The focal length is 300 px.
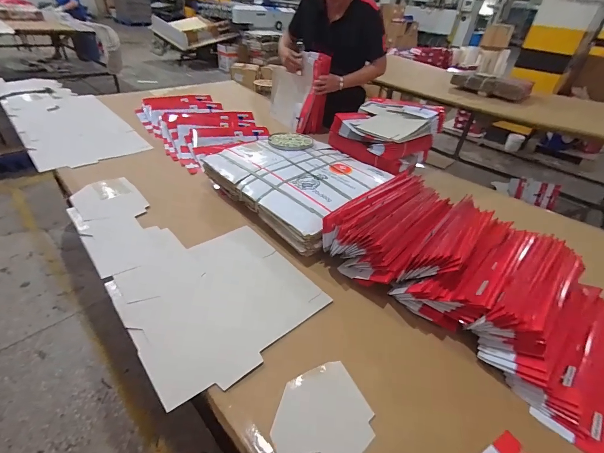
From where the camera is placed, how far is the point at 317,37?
1.546 m

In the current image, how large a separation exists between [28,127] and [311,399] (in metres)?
1.471

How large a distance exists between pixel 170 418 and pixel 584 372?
120.1 cm

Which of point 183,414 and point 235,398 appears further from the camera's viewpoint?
point 183,414

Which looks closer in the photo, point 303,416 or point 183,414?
point 303,416

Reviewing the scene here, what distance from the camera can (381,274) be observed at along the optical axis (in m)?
0.683

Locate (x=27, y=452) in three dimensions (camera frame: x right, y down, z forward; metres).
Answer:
(-0.859, 0.709, 0.937)

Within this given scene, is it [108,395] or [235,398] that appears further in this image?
[108,395]

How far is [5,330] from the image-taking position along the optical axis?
1.273 m

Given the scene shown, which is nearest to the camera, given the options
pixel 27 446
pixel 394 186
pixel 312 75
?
pixel 394 186

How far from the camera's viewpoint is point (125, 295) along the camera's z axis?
0.624 metres

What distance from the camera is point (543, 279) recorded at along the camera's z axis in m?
0.616

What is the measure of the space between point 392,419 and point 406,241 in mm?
345

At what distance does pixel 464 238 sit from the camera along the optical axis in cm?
66.5

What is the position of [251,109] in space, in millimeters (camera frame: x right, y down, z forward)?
(-349, -803, 2046)

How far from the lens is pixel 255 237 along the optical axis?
83.3 centimetres

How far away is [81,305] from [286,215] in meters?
1.309

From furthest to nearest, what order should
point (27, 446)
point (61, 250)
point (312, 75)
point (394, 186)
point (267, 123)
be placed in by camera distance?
point (267, 123) > point (61, 250) > point (312, 75) > point (27, 446) > point (394, 186)

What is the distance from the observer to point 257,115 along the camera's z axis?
2062mm

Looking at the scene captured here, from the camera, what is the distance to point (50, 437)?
970 mm

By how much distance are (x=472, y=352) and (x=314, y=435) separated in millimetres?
357

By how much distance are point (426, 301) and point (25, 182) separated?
2.753 metres

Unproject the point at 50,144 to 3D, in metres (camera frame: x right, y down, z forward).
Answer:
(-0.957, -0.313, 1.134)
